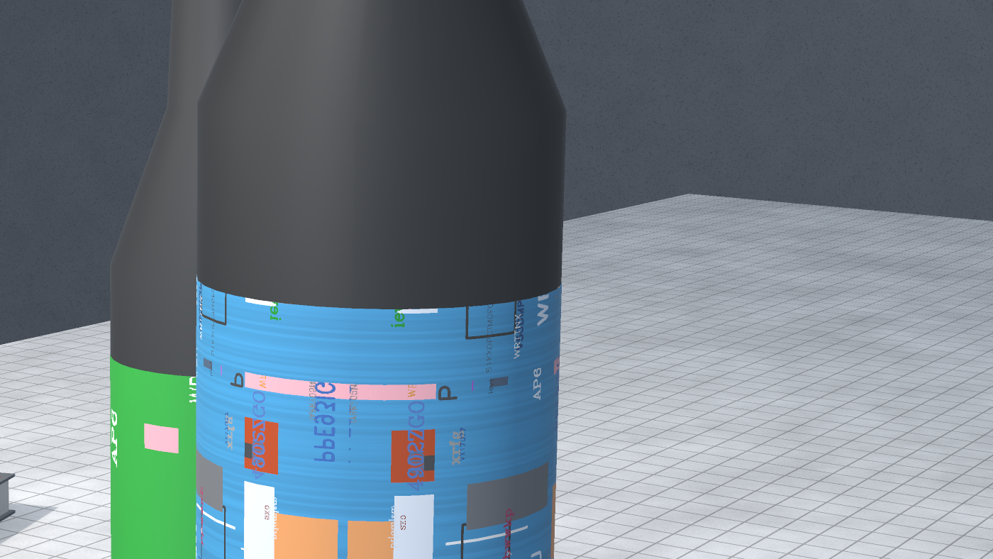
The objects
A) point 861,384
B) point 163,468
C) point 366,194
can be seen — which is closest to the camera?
point 366,194

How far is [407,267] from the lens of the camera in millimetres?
420

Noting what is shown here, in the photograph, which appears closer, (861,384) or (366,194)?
(366,194)

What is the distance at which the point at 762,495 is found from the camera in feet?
2.878

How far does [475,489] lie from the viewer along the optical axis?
1.419 feet

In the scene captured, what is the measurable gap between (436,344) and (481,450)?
2.4 centimetres

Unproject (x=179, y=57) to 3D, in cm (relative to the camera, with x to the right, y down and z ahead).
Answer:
(-7.7, -5.4, 53.0)

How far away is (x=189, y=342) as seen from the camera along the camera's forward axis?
522 mm

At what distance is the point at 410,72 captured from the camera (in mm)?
418

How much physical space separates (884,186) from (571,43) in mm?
611

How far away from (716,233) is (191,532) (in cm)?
112.9

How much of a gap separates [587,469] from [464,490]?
1.590 ft

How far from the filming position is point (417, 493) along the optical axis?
0.428 m

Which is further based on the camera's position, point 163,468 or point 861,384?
point 861,384

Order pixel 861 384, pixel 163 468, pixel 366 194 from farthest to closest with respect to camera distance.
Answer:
1. pixel 861 384
2. pixel 163 468
3. pixel 366 194

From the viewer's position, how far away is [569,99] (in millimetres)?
3907

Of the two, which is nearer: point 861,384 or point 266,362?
point 266,362

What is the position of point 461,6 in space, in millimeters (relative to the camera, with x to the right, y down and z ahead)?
(-7, -53, 425)

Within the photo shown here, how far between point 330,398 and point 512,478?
0.138ft

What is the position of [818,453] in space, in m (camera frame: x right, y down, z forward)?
(0.140, 0.075, 0.950)

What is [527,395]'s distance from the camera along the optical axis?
0.439m

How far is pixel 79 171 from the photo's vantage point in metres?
4.283

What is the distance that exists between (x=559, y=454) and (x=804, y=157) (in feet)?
9.490
